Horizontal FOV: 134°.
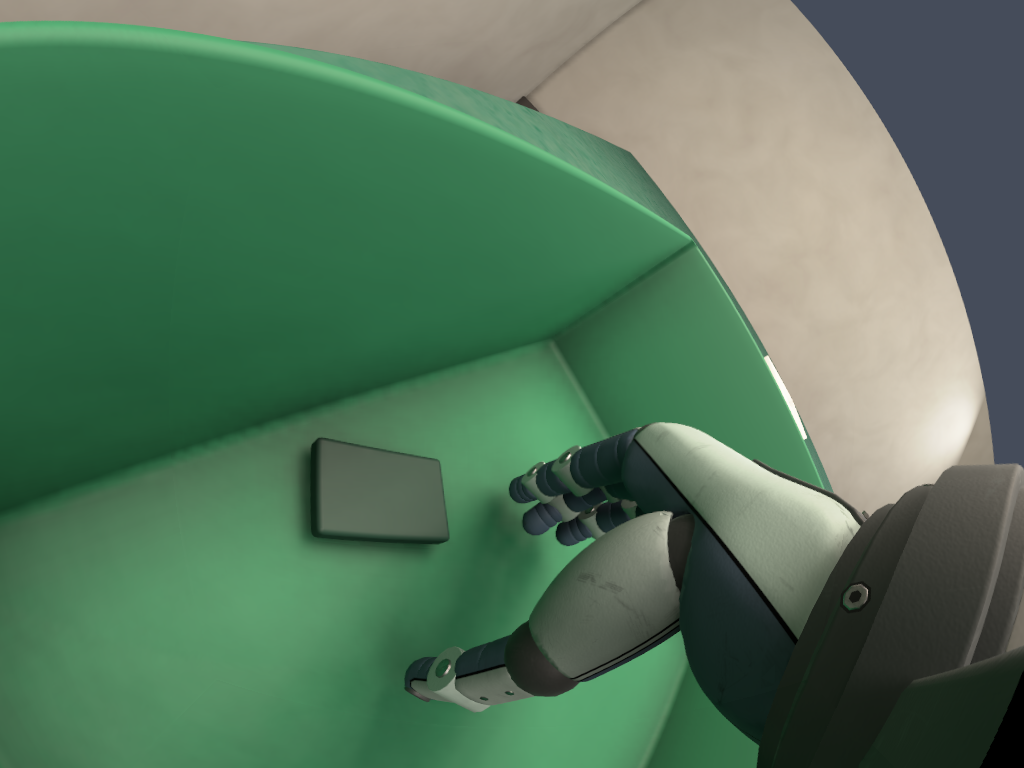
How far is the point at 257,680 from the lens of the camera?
0.086 metres

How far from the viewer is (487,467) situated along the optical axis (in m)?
0.195

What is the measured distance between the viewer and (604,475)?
13.2cm

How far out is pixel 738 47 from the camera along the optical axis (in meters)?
1.752

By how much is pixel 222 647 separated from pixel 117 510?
1.84 inches

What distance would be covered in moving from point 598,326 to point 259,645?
246mm

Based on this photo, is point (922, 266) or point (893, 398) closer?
point (922, 266)

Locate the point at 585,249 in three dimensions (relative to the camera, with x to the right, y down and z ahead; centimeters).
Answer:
(2.5, -4.6, 14.4)

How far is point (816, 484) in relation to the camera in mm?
216

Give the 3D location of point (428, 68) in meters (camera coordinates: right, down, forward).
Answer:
(-0.353, -1.333, 1.492)

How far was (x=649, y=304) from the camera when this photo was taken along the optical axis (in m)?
0.253

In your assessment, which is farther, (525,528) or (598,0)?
(598,0)

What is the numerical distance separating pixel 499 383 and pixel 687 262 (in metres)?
0.130

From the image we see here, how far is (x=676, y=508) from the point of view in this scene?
81 millimetres

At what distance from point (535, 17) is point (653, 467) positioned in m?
2.251

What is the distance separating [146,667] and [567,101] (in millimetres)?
2909

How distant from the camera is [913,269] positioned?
184.8cm

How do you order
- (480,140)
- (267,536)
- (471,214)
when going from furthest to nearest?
(267,536), (471,214), (480,140)

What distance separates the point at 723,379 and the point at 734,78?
265.5cm

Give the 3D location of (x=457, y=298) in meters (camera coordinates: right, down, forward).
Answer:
(-0.016, -0.025, 0.124)

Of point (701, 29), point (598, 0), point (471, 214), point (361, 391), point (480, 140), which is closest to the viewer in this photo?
point (480, 140)

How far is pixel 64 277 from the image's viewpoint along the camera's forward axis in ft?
0.103

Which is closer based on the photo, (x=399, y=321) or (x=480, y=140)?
(x=480, y=140)
